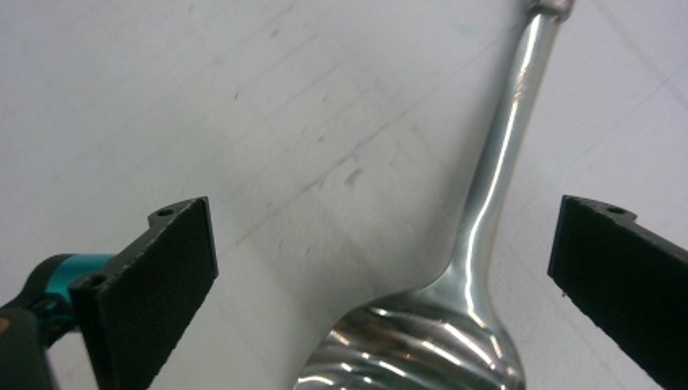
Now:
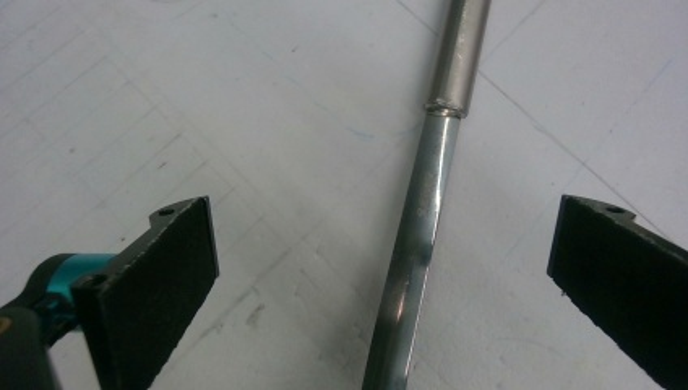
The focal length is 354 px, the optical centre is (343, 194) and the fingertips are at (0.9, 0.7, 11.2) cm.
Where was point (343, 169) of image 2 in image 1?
[443, 58]
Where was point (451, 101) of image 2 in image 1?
[555, 3]
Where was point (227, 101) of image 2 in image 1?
out of view
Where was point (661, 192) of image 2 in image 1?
out of view
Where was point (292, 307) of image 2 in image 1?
[387, 175]
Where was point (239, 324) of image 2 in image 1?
[338, 183]
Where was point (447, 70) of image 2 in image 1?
out of view
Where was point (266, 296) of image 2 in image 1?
[364, 162]
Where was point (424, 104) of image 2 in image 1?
[528, 3]
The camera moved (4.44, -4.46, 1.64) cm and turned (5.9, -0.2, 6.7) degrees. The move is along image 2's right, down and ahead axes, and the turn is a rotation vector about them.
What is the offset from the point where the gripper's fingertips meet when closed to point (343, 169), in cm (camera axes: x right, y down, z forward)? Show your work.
Same point in image 1: (443, 58)
Lens distortion: small
Without the rotation = (443, 58) rotated by (-5.9, 0.2, -6.7) degrees = (427, 88)
Disparity in x = 427 - 343 = 84 px
Pixels from centre = 427 - 343 = 84 px
Depth = (focal length × move right - pixels from centre × move ahead) / disparity = (354 × 4.44 - 84 × 1.64) / 84 = (1571.76 - 137.76) / 84 = 1434 / 84 = 17.1 cm
Right of the camera = (x - centre x) × depth / focal length = (343 - 343) × 17.1 / 354 = 0.0 cm
Down from the camera = (y - centre y) × depth / focal length = (169 - 194) × 17.1 / 354 = -1.2 cm
From the fingertips = (right, down, depth) - fingertips = (0.0, -1.2, 17.1) - (0.9, 0.7, 11.2) = (-0.9, -1.9, 5.9) cm
Between the fingers? no
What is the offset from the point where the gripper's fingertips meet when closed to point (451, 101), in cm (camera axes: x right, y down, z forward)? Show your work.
Same point in image 1: (555, 3)
Lens distortion: small
Without the rotation = (555, 3) rotated by (-5.9, 0.2, -6.7) degrees = (525, 26)
Disparity in y = 26 - 101 = -75 px
Pixels from centre = 26 - 194 = -168 px
Depth = (focal length × move down - pixels from centre × move ahead) / disparity = (354 × (-4.46) - (-168) × 1.64) / (-75) = (-1578.84 - (-275.52)) / (-75) = -1303.32 / (-75) = 17.4 cm
Right of the camera = (x - centre x) × depth / focal length = (451 - 343) × 17.4 / 354 = 5.3 cm
Down from the camera = (y - centre y) × depth / focal length = (101 - 194) × 17.4 / 354 = -4.6 cm
From the fingertips = (right, down, depth) - fingertips = (5.3, -4.6, 17.4) - (0.9, 0.7, 11.2) = (4.4, -5.3, 6.2) cm
Between the fingers? no
